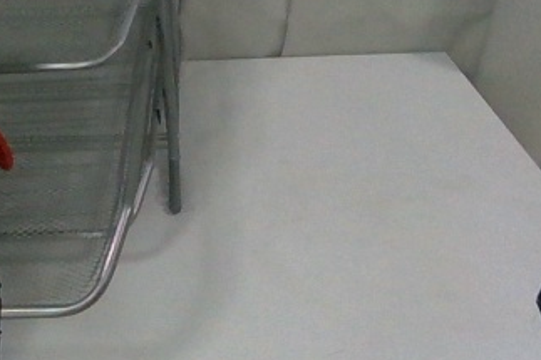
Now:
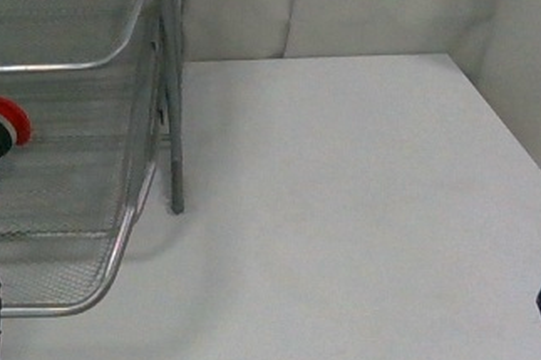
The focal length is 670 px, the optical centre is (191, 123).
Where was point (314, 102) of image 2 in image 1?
[311, 101]
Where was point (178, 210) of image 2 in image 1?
[175, 209]
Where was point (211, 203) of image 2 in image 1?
[209, 202]
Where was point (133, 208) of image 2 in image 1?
[129, 208]
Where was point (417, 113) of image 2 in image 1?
[416, 111]
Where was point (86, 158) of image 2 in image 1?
[83, 157]
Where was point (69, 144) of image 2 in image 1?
[66, 144]
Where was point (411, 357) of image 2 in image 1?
[410, 356]
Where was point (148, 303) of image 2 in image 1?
[146, 303]
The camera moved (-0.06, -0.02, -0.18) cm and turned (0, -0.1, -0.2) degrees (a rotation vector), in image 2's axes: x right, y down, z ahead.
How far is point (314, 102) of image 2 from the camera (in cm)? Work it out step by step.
Match in image 1: (311, 101)
Lens distortion: small
With the camera's turn undone = (311, 101) rotated by (0, 0.1, 0.2) degrees = (312, 101)
Shift in x = 312 - 314 = -2 px, too small to triangulate
Depth by eye ~ 67.3 cm
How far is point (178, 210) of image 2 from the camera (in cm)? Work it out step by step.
Match in image 1: (175, 209)
Lens distortion: small
With the camera's turn undone = (175, 209) rotated by (0, 0.1, 0.2) degrees = (176, 209)
Shift in x = 176 - 178 = -2 px, too small to triangulate
Depth by eye ~ 53.0 cm
